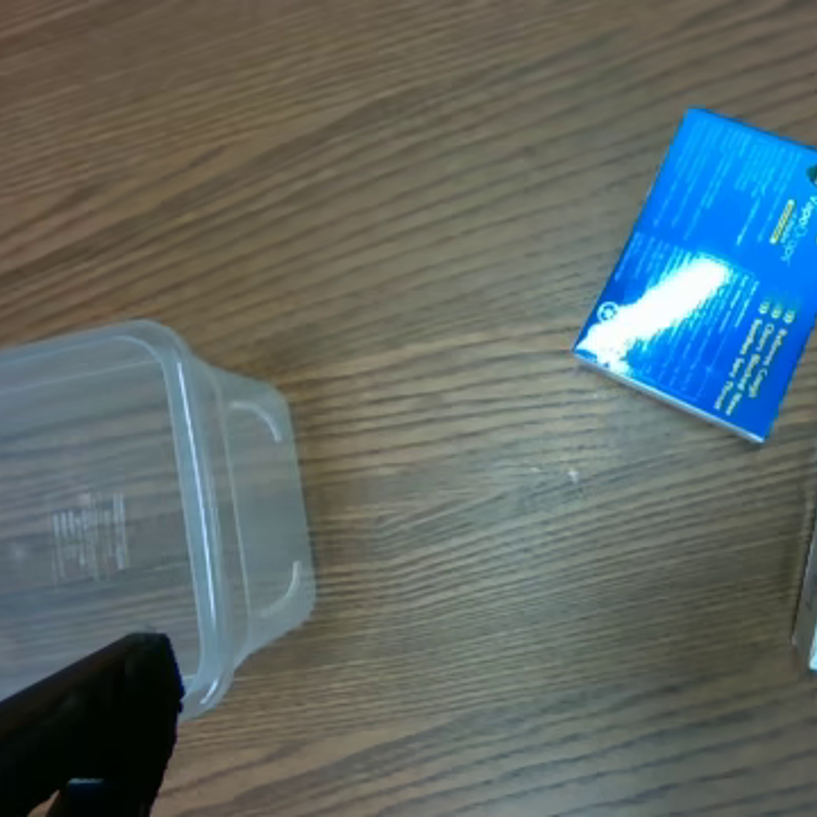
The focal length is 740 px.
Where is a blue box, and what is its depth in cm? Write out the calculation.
Location: (759, 205)
Endpoints: (667, 398), (786, 141)
Span in pixels = √((786 - 667)² + (398 - 141)²) = 283 px
Real span ≈ 11.1 cm
Distance = focal length × real span / span in pixels = 740 × 11.1 / 283 = 29.0 cm
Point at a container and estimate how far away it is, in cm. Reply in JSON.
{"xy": [57, 475], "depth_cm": 35.7}
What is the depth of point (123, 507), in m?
0.350
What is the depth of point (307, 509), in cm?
33.6
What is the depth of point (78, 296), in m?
0.365
